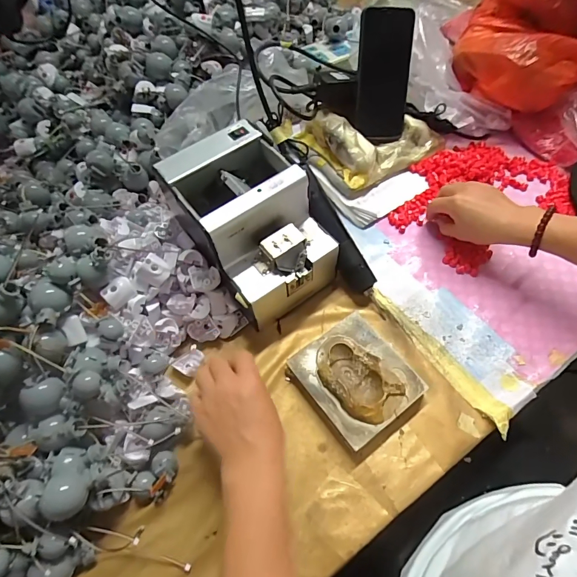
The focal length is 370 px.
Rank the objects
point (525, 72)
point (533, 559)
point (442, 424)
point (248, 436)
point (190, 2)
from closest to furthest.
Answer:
point (533, 559)
point (248, 436)
point (442, 424)
point (525, 72)
point (190, 2)

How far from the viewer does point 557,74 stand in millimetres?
532

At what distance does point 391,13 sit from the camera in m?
0.534

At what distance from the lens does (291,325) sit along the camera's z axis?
468 mm

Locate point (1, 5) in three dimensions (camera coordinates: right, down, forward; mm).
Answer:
(-325, -320, 424)

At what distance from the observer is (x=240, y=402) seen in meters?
0.327

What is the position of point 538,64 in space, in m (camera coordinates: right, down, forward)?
(0.352, -0.316, 0.528)

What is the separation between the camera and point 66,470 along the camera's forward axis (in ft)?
1.126

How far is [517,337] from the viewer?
1.449 ft

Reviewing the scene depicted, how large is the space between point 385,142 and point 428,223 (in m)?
0.156

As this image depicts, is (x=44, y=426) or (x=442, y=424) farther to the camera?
(x=442, y=424)

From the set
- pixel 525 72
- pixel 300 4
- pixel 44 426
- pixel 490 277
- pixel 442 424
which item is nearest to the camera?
pixel 44 426

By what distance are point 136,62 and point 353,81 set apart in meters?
0.359

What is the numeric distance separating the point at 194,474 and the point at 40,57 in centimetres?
79.1

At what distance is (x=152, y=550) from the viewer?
1.175 ft

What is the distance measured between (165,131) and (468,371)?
0.529 meters

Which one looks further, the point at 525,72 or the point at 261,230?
the point at 525,72

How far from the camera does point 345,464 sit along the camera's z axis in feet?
1.258

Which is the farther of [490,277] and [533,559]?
[490,277]

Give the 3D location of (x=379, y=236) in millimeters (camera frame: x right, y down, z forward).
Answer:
(128, -73, 528)

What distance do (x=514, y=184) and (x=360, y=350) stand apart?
37.6 centimetres

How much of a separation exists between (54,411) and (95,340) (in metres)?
0.078

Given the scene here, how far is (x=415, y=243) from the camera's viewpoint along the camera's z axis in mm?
522
